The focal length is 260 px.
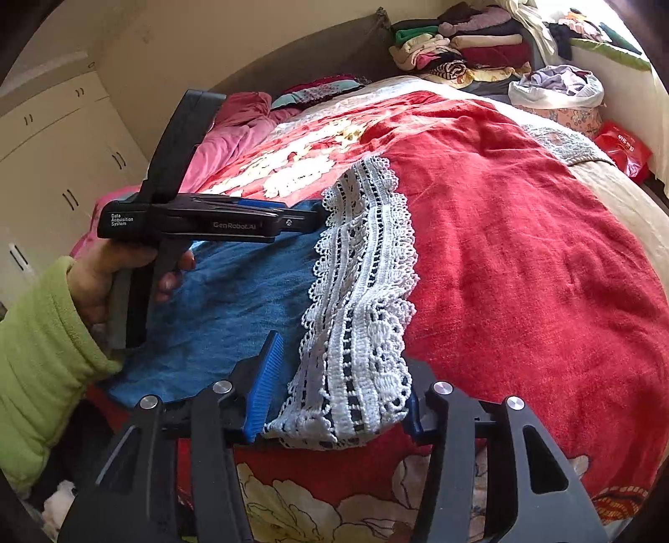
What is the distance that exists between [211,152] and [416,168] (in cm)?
90.5

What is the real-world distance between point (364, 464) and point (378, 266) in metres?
0.10

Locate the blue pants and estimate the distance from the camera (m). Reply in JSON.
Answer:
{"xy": [234, 300], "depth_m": 0.181}

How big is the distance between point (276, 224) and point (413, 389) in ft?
0.46

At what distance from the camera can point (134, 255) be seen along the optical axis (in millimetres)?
139

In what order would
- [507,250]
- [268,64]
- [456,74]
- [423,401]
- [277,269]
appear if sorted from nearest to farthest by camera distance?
[423,401]
[507,250]
[277,269]
[456,74]
[268,64]

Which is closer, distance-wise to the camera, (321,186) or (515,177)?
(515,177)

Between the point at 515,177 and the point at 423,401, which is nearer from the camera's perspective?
the point at 423,401

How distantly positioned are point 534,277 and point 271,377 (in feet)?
0.44

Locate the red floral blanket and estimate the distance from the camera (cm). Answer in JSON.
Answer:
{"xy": [522, 259], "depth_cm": 11.2}

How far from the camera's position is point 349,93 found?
128.2cm

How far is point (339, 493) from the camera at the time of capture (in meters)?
0.08

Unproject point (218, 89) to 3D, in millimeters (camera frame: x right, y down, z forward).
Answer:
(-1005, -1646, 1678)

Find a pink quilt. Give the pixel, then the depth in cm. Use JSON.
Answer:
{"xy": [234, 133], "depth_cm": 101.4}

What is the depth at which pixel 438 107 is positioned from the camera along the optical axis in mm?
262

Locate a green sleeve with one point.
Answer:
(42, 367)

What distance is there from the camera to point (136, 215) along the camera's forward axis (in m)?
0.12

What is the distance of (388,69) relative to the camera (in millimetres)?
1452

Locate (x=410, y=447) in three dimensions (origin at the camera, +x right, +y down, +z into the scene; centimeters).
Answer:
(3.3, 7.2, 8.5)

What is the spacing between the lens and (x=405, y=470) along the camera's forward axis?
80 mm

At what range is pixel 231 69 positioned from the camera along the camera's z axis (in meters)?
1.62
